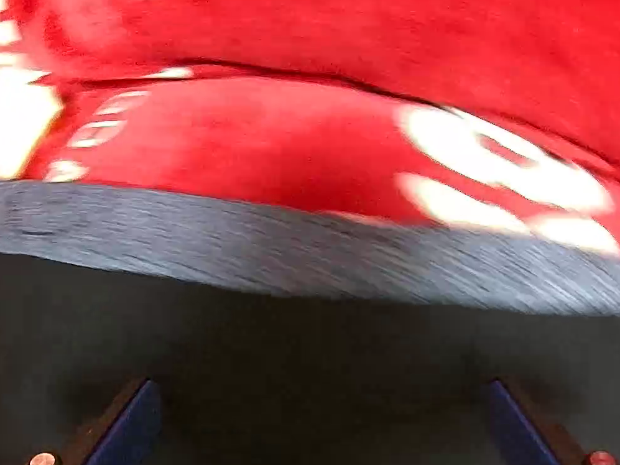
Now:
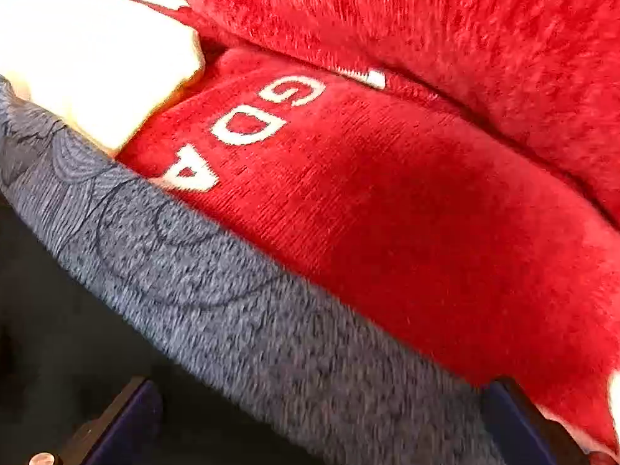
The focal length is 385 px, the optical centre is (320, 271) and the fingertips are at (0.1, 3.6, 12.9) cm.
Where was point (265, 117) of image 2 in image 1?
[110, 123]
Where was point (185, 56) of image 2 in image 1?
[47, 105]
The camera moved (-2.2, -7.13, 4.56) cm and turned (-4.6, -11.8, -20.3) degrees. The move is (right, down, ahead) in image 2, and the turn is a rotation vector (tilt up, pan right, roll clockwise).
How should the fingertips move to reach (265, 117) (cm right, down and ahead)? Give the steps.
In image 1: (110, 123)
Lens distortion: too large to triangulate
Depth by eye: about 16.6 cm
Right of the camera: about -2.6 cm
Down from the camera: about -7.1 cm
Offset = (right, down, depth) - fingertips = (-2.6, -7.1, 16.6) - (0.1, 3.6, 12.9) = (-2.7, -10.7, 3.7) cm
Between the fingers? no
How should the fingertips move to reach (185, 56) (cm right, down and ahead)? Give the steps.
In image 1: (47, 105)
Lens distortion: too large to triangulate
Depth by eye: about 17.5 cm
Right of the camera: about -7.3 cm
Down from the camera: about -11.6 cm
Offset = (right, down, depth) - fingertips = (-7.3, -11.6, 17.5) - (0.1, 3.6, 12.9) = (-7.4, -15.2, 4.6) cm
Between the fingers? no
